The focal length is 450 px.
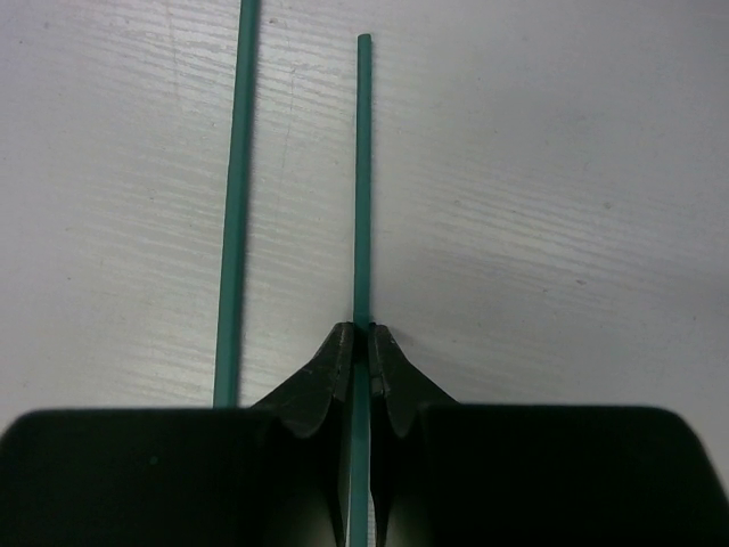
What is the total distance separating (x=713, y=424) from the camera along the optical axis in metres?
0.152

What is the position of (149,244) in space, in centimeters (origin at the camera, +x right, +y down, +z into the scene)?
(-6.9, -0.9, 14.7)

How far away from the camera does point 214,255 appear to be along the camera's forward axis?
147 millimetres

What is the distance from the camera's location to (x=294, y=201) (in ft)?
0.471

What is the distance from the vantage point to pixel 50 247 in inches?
5.83

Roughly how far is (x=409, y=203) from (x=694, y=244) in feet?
0.304

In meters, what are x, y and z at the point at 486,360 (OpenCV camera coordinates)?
(0.043, 0.030, 0.151)

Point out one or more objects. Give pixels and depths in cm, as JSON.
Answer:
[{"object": "white table", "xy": [547, 171], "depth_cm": 14.0}, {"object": "teal stick", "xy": [362, 184], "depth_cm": 14.2}]

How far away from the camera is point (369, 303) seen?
5.84 inches

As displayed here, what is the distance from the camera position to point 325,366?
0.341 feet

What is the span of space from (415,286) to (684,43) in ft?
0.357

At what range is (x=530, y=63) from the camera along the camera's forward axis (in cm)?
13.5

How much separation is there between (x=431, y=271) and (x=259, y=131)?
0.231ft

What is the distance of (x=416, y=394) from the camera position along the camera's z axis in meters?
0.086

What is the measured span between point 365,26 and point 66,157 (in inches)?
4.07
